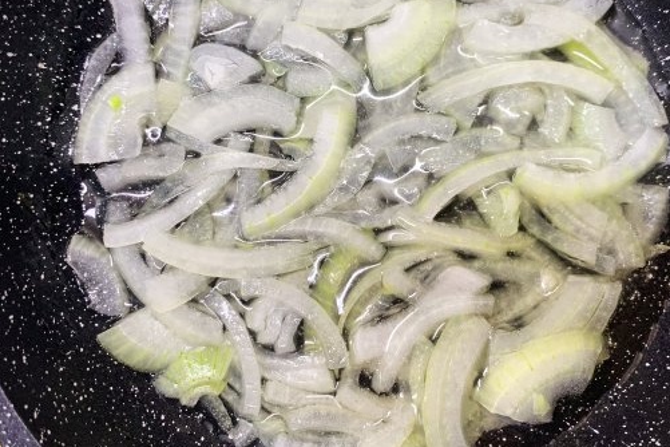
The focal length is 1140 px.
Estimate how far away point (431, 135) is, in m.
0.355
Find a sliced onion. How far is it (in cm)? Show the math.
Position in the image: (516, 76)
Endpoints: (419, 95), (610, 82)
Apparent span = √((610 − 419)² + (95 − 82)²) = 191 px
Physical span ≈ 6.0 cm
Distance = focal length × physical span ÷ apparent span = 1140 × 6.0 ÷ 191 = 35.8 cm
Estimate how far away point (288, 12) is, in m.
0.364
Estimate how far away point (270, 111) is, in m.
0.356
